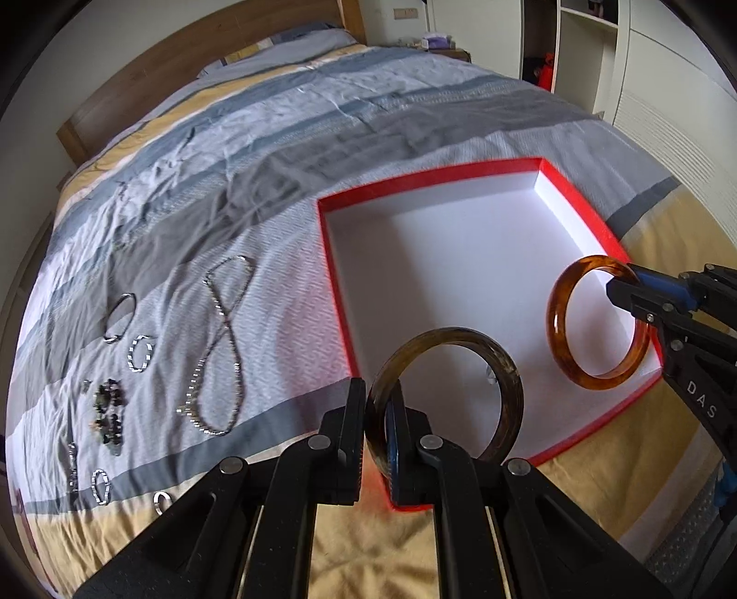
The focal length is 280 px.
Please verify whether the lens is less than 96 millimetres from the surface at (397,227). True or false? False
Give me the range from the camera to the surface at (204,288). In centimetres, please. The depth is 23.0 centimetres.
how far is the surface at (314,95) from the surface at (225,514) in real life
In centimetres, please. I'd say 69.2 centimetres.
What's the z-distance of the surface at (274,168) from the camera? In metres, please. Looks like 0.319 metres.
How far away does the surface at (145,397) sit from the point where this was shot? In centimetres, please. It's roughly 18.0 centimetres from the lens.
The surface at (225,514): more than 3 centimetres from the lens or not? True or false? True
